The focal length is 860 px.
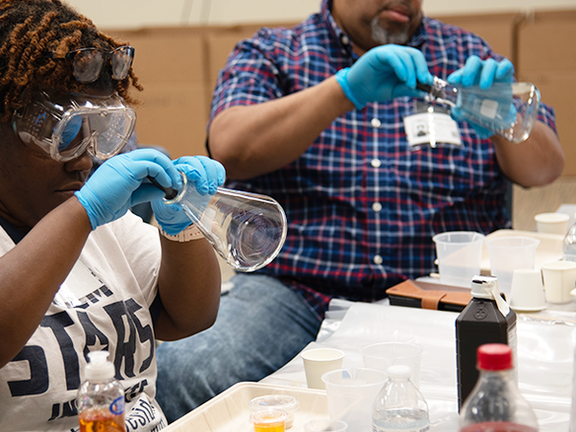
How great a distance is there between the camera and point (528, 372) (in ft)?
4.45

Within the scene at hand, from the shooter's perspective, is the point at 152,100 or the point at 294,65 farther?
the point at 152,100

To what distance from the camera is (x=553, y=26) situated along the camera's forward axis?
15.9 feet

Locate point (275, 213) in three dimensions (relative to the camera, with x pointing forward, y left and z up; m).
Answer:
(1.27, 0.02, 0.00)

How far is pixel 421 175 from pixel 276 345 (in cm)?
61

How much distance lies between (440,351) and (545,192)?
3.81 m

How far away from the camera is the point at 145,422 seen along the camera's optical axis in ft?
4.29

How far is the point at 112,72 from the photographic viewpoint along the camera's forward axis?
51.0 inches

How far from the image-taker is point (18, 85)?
1193 millimetres

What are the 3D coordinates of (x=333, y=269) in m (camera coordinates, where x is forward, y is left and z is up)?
(2.25, -0.12, -0.14)

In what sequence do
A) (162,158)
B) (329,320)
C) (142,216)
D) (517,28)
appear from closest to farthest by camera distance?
(162,158) → (329,320) → (142,216) → (517,28)

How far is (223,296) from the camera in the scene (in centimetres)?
226

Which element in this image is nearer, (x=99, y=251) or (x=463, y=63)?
(x=99, y=251)

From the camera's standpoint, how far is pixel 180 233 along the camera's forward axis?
1.41m

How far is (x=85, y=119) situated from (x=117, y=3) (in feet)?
15.1

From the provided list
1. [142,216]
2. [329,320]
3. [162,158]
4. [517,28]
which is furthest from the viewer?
[517,28]

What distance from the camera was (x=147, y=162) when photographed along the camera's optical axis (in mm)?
1211

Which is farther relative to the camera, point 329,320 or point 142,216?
point 142,216

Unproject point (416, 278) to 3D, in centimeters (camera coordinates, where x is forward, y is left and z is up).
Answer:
(210, -31, -15)

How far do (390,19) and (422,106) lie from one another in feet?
0.88

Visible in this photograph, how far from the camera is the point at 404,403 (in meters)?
1.01

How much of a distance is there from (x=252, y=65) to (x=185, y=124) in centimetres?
277

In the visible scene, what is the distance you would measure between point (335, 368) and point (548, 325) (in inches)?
18.6
